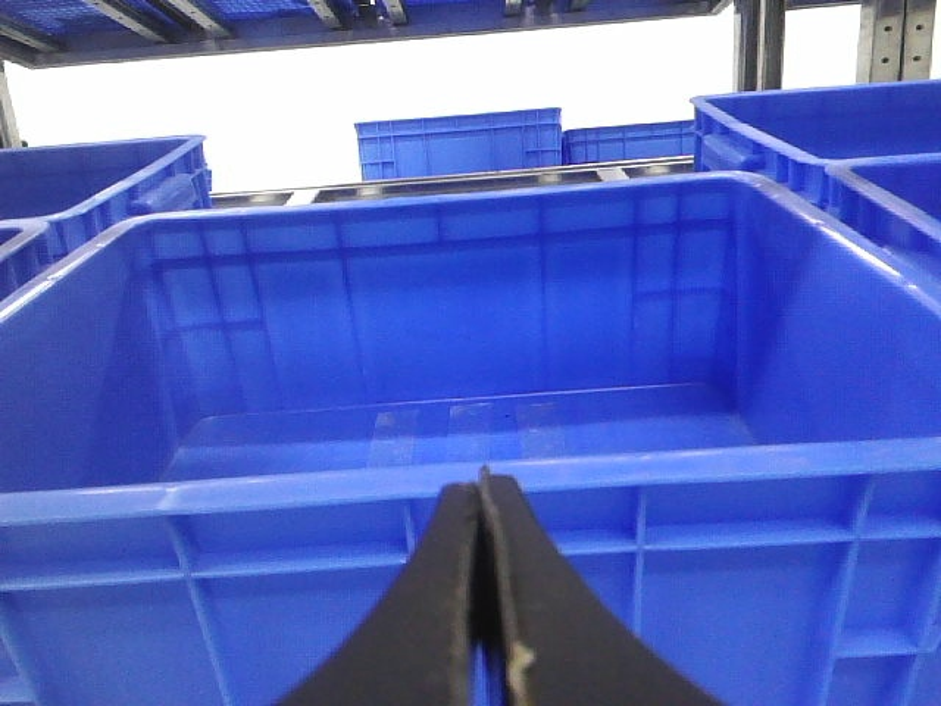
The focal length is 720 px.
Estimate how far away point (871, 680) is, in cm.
24.7
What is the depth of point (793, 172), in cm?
53.9
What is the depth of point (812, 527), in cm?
21.8
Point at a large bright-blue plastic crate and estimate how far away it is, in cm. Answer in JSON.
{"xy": [246, 396], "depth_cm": 55.0}
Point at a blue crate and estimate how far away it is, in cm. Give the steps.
Location: (521, 138)
Opposite edges: (359, 152), (560, 136)
Size in the image = √((560 - 359)² + (152 - 136)²) = 202 px
Physical size ≈ 42.1 cm
Distance from the camera = focal length × physical size / size in the image = 720 × 42.1 / 202 = 150.1 cm
